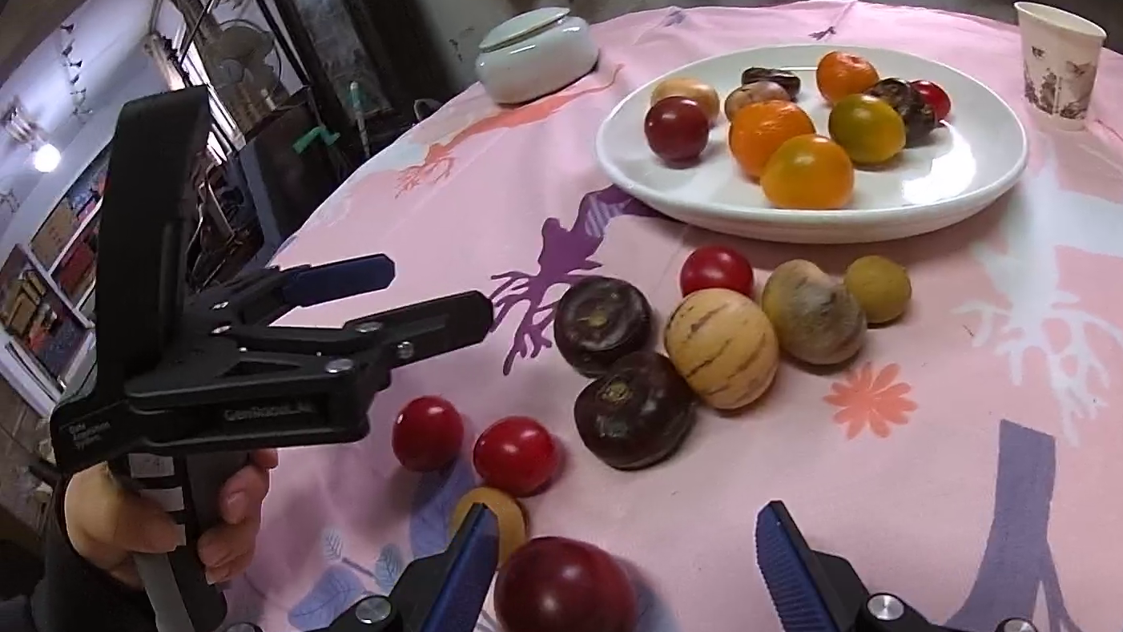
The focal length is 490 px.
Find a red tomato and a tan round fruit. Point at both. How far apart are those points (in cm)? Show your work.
Red tomato: pixel (514, 454), depth ~ 16.6 cm
Tan round fruit: pixel (718, 338), depth ~ 14.8 cm
Gap in the image plane ~ 7.7 cm
Depth gap = 16.6 - 14.8 = 1.8 cm
Distance = sqrt(gap in the image plane**2 + depth gap**2) = sqrt(7.7**2 + 1.8**2) = 7.9 cm
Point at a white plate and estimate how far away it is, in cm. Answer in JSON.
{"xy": [932, 186], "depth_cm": 20.4}
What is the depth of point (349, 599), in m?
0.165
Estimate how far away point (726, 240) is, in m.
0.223
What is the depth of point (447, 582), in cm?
8.7
